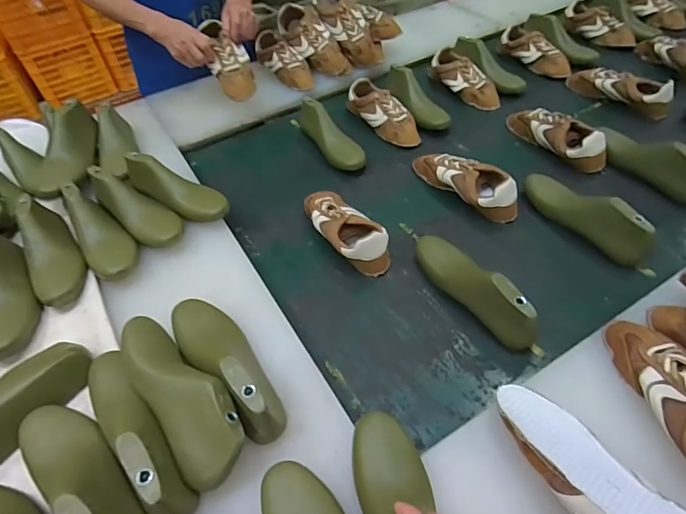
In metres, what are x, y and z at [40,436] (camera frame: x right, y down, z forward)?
(-0.368, 0.219, 0.522)

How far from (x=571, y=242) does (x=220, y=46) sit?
0.85 m

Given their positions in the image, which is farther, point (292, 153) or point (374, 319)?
point (292, 153)

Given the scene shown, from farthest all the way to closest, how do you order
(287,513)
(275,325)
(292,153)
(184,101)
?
(184,101)
(292,153)
(275,325)
(287,513)

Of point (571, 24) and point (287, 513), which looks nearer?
point (287, 513)

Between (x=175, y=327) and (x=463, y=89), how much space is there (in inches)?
35.60

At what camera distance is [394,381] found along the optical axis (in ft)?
2.04

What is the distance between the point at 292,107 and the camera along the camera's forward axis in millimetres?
1106

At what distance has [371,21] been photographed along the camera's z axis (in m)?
1.15

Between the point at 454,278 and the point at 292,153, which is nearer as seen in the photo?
the point at 454,278

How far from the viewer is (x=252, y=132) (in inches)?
42.77

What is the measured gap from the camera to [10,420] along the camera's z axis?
53.6 centimetres

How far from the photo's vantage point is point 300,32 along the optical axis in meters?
1.13

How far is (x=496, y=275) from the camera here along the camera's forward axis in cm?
62.7

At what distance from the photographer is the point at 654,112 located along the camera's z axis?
3.286 feet

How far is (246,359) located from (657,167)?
33.36 inches

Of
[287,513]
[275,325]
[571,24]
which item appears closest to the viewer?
[287,513]

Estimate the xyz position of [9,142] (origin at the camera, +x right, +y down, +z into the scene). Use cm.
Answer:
(-68.9, -23.7, 88.7)

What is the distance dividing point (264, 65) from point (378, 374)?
2.950 feet

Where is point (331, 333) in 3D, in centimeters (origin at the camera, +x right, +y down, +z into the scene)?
(-1.9, 12.1, 68.4)

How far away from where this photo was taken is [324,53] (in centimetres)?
110.8

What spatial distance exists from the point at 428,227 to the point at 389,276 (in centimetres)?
14.7

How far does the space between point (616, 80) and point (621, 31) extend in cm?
34.6
